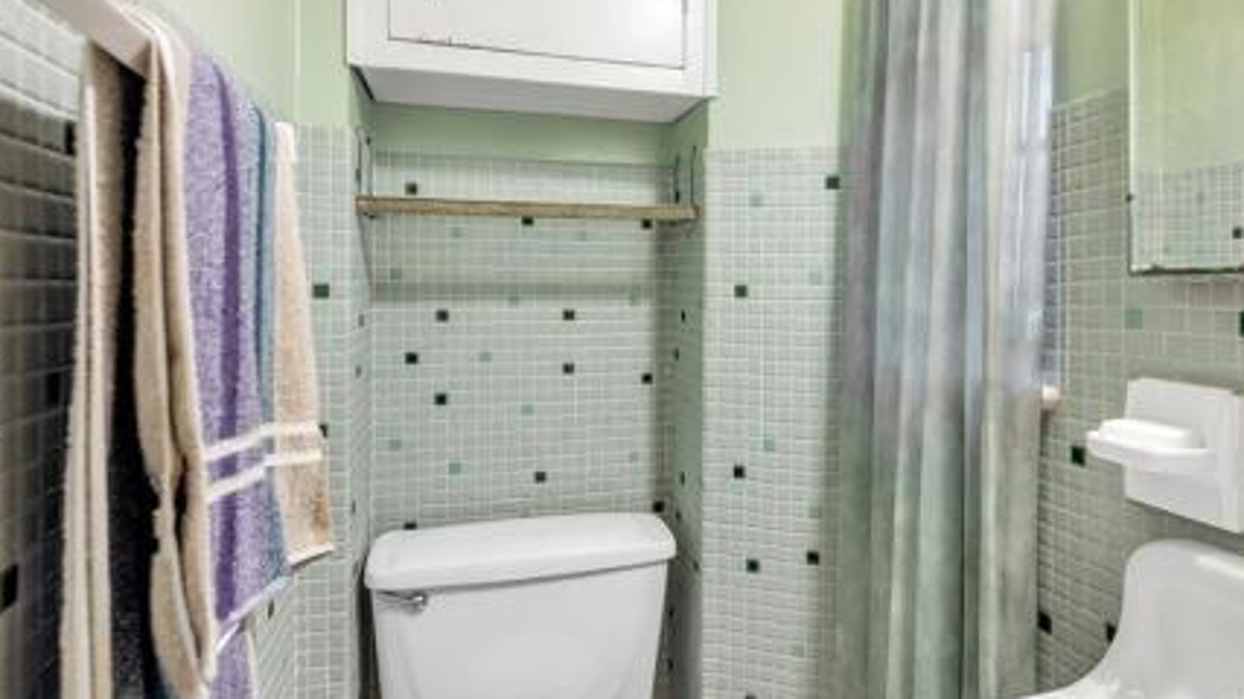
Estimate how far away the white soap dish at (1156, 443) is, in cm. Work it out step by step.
Edge pixels: (1086, 436), (1211, 456)
Real size ≈ 13.3 cm
Size in the image = √((1211 − 1086)² + (456 − 436)²) = 127 px
Focal length ≈ 720 px
Distance from the camera = focal length × real size ÷ size in the image = 720 × 13.3 ÷ 127 = 75.4 cm
